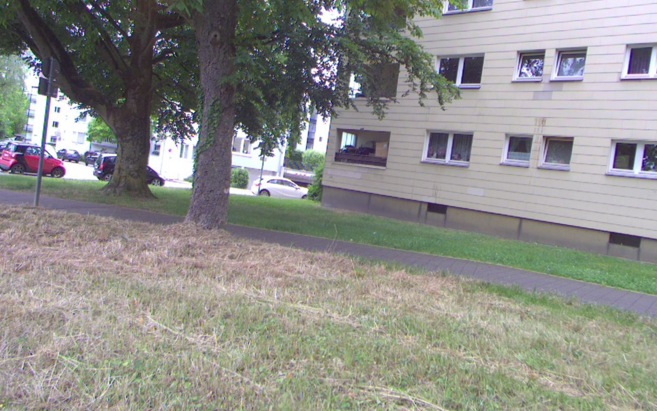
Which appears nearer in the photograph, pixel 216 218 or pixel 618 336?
pixel 618 336

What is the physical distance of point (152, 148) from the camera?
16024 mm

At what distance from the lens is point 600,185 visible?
15.2 m

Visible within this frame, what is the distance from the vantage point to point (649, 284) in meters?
9.36

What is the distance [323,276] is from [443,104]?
10397mm

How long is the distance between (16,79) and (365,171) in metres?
38.2

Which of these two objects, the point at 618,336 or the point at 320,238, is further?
the point at 320,238

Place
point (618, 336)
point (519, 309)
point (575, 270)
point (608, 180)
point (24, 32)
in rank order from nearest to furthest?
point (618, 336)
point (519, 309)
point (575, 270)
point (608, 180)
point (24, 32)

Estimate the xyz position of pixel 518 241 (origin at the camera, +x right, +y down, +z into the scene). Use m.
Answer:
(5.62, 1.01, 15.49)

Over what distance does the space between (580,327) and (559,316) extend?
1.54ft

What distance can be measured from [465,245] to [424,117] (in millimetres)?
7230

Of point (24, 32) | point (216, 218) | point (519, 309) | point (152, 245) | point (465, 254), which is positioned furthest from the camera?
point (24, 32)

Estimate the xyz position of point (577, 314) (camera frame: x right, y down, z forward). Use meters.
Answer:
(2.95, 1.23, 6.21)

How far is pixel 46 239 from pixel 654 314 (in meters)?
8.22

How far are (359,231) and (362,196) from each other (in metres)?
7.61

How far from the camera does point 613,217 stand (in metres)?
14.9

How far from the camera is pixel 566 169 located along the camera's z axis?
52.5 ft

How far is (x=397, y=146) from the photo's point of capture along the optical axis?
2015 centimetres

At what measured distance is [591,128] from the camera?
1545 cm

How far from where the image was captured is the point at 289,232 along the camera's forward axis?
39.7 ft

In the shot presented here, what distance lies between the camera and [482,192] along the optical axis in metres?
17.7

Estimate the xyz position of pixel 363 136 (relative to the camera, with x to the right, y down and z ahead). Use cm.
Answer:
(160, -296, 2349)

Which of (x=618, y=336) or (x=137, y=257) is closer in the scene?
(x=618, y=336)
